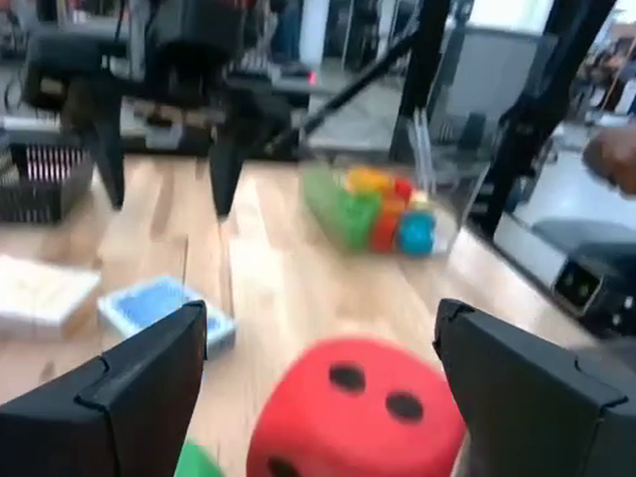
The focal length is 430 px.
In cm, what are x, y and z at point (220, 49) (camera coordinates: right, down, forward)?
(-6.2, -12.0, 26.8)

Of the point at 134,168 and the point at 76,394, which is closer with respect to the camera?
the point at 76,394

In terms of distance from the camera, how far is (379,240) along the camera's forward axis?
49.3 centimetres

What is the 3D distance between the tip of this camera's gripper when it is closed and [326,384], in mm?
94

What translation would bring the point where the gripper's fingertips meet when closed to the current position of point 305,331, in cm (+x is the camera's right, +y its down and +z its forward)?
(-1.3, 5.6, 24.1)

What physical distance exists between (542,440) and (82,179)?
54.9cm

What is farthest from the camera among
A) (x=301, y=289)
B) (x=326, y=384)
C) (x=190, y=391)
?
(x=301, y=289)

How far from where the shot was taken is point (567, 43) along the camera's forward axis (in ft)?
2.443

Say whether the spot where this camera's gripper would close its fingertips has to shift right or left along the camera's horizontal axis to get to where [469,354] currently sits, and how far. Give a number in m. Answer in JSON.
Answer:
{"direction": "right", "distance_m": 0.030}

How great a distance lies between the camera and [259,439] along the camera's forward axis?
0.183 meters

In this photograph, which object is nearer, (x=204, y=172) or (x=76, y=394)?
(x=76, y=394)

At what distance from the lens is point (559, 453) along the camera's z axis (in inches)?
2.72

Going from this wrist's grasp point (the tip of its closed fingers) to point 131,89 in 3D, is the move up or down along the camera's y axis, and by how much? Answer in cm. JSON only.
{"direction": "up", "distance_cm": 12.2}

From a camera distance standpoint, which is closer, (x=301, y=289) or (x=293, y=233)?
(x=301, y=289)

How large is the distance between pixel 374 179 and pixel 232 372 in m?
0.281

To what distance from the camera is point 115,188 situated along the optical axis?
0.265 m

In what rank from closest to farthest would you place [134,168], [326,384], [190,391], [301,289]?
1. [190,391]
2. [326,384]
3. [301,289]
4. [134,168]

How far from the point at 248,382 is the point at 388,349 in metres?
0.119

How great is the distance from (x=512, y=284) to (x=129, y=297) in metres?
0.384

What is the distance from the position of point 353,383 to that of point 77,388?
5.97 inches

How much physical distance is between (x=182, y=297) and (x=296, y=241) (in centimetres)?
18.4

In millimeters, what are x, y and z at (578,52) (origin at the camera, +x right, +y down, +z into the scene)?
(436, -313, 751)

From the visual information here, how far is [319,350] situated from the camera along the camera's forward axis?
21.5 cm

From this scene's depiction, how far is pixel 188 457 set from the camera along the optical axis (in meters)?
0.165

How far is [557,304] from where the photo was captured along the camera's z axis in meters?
0.442

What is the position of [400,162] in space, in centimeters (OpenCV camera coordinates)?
(14.1, -13.1, 75.4)

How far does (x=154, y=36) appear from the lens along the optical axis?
274mm
